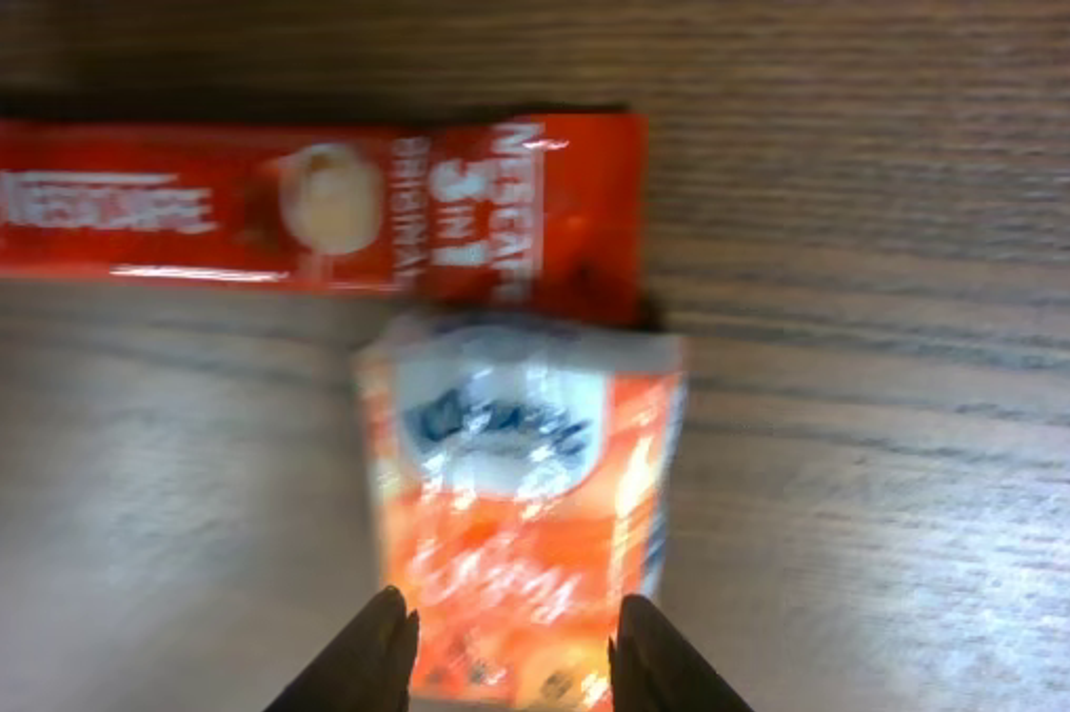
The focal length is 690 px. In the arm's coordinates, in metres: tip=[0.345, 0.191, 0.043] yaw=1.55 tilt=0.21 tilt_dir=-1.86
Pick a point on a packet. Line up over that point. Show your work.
Packet: at (521, 403)
Going straight down, the gripper lands at: (535, 531)
Gap right in the image ≈ -0.002 m
Gap up in the image ≈ 0.024 m
Image right, in the arm's axes = (cos(yaw), sin(yaw)) = (cos(1.55), sin(1.55)) = (0.021, 1.000)
Image up, in the arm's axes = (-sin(yaw), cos(yaw)) = (-1.000, 0.021)
Move = gap right × image right + gap up × image up = -0.002 × (0.021, 1.000) + 0.024 × (-1.000, 0.021) = (-0.024, -0.001) m
Target = tip + move = (0.345, 0.191) + (-0.024, -0.001) = (0.321, 0.190) m
Length of the move = √((-0.024)² + (-0.001)²) = 0.024 m
Already lined up (within 0.02 m)? 0.024 ≥ 0.02, so no
